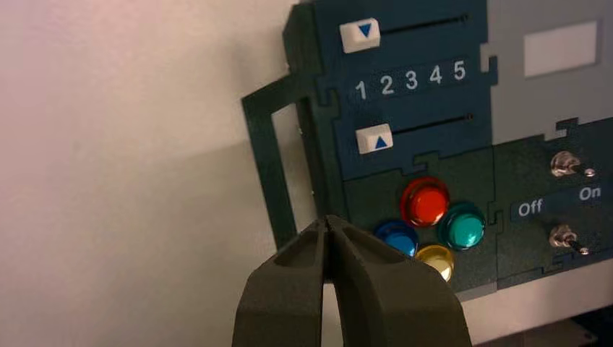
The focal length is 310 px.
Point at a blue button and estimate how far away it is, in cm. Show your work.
Position in the image: (395, 237)
Opposite edges: (379, 224), (418, 245)
Size in pixels = √((418 − 379)² + (245 − 224)²) = 44 px
Real size ≈ 2.8 cm
Distance from the camera = focal length × real size / size in pixels = 310 × 2.8 / 44 = 19.7 cm
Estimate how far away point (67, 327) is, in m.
0.27
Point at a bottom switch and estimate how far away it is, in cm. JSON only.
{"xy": [565, 238], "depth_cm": 21.9}
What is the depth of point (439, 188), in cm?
19.5
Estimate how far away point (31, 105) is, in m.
0.23
